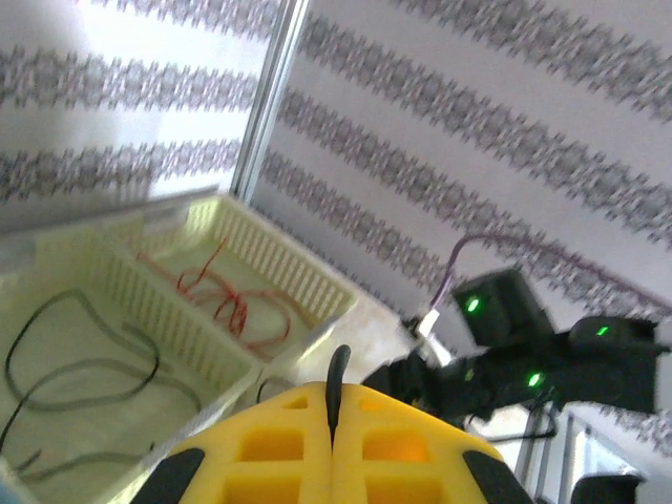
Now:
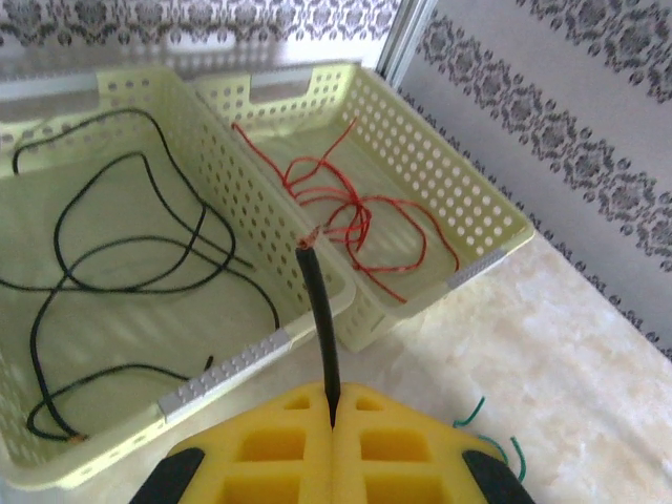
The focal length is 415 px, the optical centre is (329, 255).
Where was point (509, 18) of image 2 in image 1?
[319, 153]
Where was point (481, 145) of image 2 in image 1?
[319, 237]
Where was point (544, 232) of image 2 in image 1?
[374, 292]
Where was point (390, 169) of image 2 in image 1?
[256, 269]
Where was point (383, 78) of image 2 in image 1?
[238, 195]
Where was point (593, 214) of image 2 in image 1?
[399, 276]
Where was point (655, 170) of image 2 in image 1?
[425, 243]
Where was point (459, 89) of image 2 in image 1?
[295, 200]
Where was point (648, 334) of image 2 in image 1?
[450, 349]
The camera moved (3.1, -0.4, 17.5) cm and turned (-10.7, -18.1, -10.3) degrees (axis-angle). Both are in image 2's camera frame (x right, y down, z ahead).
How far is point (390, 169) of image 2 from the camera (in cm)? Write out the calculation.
Match in image 1: (256, 269)
Lens distortion: small
With the camera's turn undone = (256, 269) rotated by (10.7, 18.1, 10.3) degrees = (394, 189)
Parallax in y = 189 - 169 = 20 px
Pixels from centre = 189 - 255 = -66 px
Depth = (focal length * move down - pixels from centre * move ahead) / parallax = (415 * (-0.4) - (-66) * 17.5) / 20 = (-166 - (-1155)) / 20 = 989 / 20 = 49.5 cm
